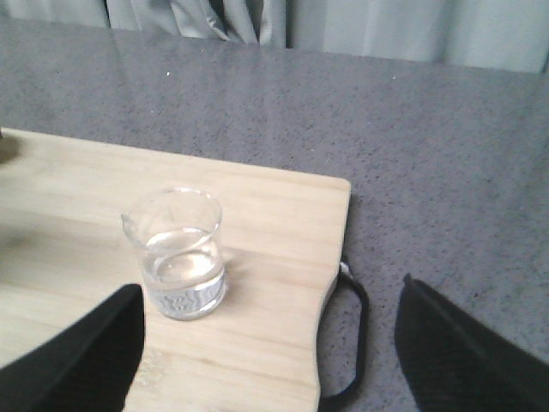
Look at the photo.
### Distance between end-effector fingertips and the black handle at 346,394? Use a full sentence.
From the fingertips, the distance to the black handle at 346,394 comes to 11.8 cm.

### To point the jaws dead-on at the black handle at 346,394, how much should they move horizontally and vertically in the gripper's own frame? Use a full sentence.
The in-plane displacement from the gripper axis to the black handle at 346,394 amounts to 3.4 cm to the right and 9.4 cm down.

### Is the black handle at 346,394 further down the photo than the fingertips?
Yes.

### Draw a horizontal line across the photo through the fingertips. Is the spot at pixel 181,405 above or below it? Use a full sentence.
In the photo, the spot at pixel 181,405 is below the fingertips.

